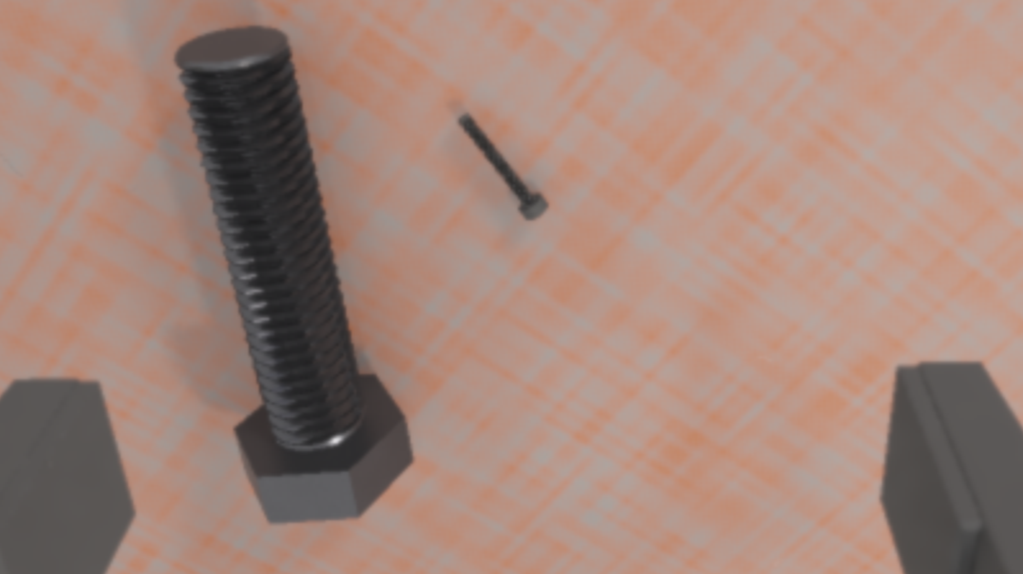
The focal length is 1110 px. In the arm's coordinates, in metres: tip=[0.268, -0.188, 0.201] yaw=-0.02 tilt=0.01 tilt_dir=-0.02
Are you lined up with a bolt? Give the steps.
Bolt: at (508, 175)
Where the gripper would land: (546, 12)
Error right in the image ≈ -0.008 m
Error up in the image ≈ -0.032 m
Image right, in the arm's axes = (cos(yaw), sin(yaw)) = (cos(-0.02), sin(-0.02)) = (1.000, -0.020)
Image up, in the arm's axes = (-sin(yaw), cos(yaw)) = (0.020, 1.000)
Move = error right · image right + error up · image up = -0.008 · (1.000, -0.020) + (-0.032) · (0.020, 1.000) = (-0.009, -0.032) m
Goal = tip + move = (0.268, -0.188) + (-0.009, -0.032) = (0.259, -0.220) m
Length of the move = √((-0.009)² + (-0.032)²) = 0.033 m
Lined up (within 0.02 m)? 0.033 ≥ 0.02, so no
